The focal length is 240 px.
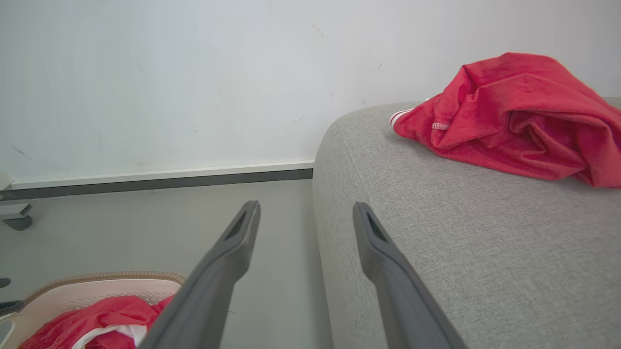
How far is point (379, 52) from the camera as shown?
57.7 cm

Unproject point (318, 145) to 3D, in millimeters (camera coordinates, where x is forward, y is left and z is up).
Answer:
(735, -25, 149)

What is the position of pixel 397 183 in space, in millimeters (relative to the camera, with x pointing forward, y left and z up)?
(256, -94, 10)

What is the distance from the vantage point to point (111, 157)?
2.294ft

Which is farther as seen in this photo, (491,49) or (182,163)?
(182,163)

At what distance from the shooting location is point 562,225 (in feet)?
0.587

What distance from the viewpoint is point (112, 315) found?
1.159 ft

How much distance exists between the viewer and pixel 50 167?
700mm

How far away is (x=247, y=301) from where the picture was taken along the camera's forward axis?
1.645ft

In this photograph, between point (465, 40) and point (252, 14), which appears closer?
point (252, 14)

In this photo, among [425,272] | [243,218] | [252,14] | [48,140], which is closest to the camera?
[243,218]

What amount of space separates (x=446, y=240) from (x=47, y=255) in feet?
3.006

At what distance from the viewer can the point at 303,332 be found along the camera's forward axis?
453 mm

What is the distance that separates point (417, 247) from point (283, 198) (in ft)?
1.887

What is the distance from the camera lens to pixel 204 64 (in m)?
0.564

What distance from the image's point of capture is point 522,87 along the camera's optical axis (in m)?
0.191

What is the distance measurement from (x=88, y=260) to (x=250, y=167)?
487mm

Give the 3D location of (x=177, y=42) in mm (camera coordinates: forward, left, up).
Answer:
(529, 304, 348)

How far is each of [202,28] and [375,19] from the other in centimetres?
39.2

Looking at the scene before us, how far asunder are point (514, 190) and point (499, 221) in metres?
0.045

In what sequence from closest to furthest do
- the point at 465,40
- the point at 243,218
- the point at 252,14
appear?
the point at 243,218, the point at 252,14, the point at 465,40

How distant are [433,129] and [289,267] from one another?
436 millimetres
